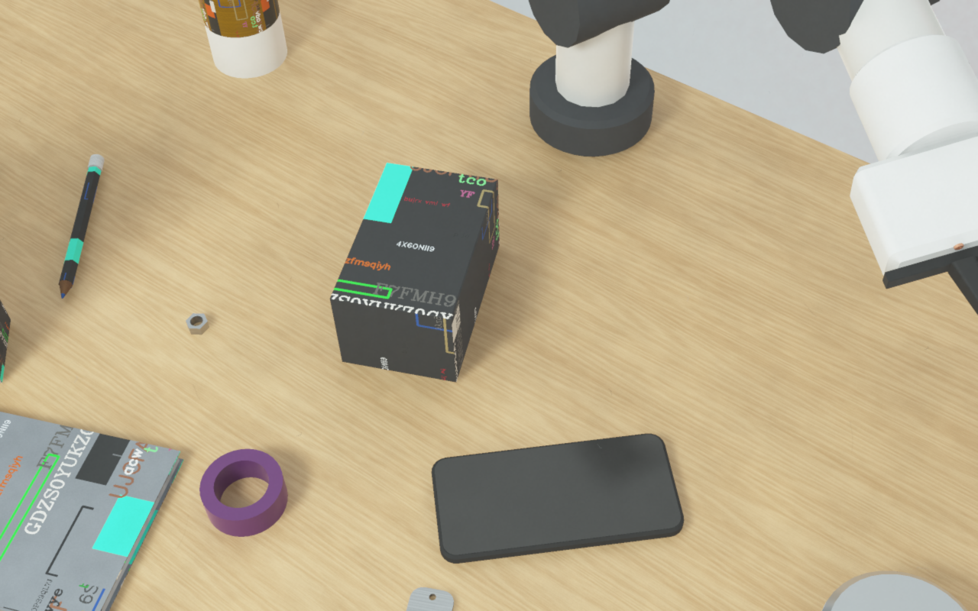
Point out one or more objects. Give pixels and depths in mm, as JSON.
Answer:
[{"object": "phone", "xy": [555, 498], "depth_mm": 700}, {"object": "pencil", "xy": [80, 224], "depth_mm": 849}]

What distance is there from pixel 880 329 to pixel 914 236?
0.18 m

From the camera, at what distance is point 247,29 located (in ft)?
3.04

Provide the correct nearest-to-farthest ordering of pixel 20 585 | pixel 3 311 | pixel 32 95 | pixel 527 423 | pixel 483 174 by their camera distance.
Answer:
pixel 20 585 < pixel 527 423 < pixel 3 311 < pixel 483 174 < pixel 32 95

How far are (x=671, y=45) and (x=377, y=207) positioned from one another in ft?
5.17

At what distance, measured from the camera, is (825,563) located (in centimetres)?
67.8

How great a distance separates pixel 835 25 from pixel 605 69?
207mm

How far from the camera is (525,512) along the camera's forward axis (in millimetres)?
694

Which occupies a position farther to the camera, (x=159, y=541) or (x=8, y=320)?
(x=8, y=320)

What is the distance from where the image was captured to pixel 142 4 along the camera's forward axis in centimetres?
102.7

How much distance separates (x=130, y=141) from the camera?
0.92m

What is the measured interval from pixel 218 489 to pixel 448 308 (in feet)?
0.57

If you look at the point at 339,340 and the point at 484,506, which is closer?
the point at 484,506

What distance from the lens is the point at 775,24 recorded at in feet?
7.43

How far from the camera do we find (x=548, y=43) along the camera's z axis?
0.98m

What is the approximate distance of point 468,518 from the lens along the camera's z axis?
2.271 feet

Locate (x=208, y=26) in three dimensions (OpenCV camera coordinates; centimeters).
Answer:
(-21.9, -21.7, 93.5)

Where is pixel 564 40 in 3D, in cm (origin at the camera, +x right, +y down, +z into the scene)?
(5.1, -18.1, 82.0)
